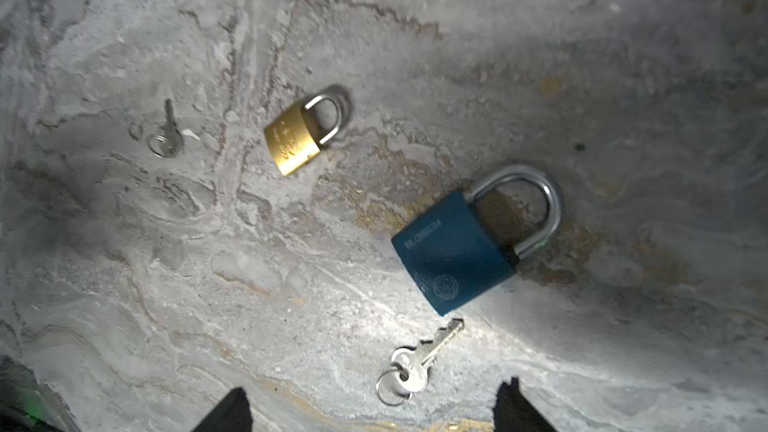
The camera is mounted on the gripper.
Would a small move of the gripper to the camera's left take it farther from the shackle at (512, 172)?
yes
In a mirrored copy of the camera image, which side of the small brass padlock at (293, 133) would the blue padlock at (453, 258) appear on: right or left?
left
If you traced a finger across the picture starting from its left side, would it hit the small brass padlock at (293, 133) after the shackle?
no
